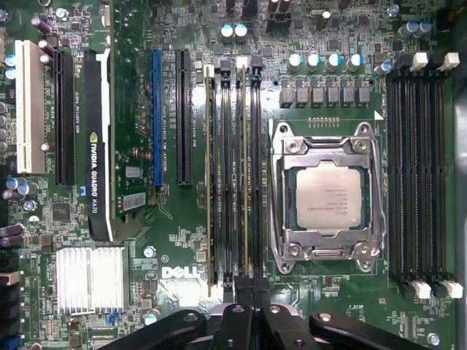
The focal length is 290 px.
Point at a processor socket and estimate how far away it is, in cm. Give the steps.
Location: (330, 197)
Opposite edges: (327, 137), (327, 259)
Span in pixels = 259 − 137 = 122 px
Actual span ≈ 8.2 cm
Depth = focal length × actual span / span in pixels = 290 × 8.2 / 122 = 19.5 cm
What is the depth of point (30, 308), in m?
0.20
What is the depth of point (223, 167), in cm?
19.7
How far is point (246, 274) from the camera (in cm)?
19.5
